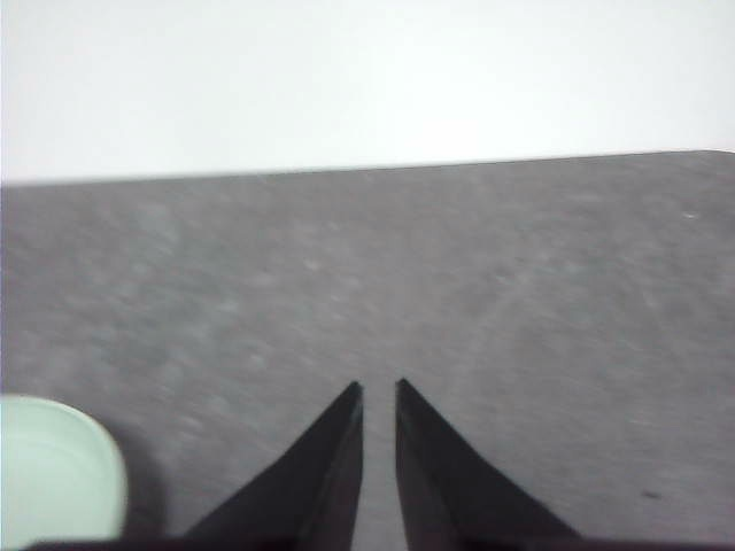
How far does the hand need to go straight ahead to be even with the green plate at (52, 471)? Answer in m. Roughly 0.112 metres.
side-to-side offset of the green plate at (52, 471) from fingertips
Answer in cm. 17.1 centimetres to the left, roughly.
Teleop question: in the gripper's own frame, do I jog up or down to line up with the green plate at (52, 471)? Shift down.
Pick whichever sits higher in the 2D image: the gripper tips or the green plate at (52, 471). The gripper tips are higher in the 2D image.
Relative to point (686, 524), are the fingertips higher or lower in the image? In the image, the fingertips appear higher than point (686, 524).
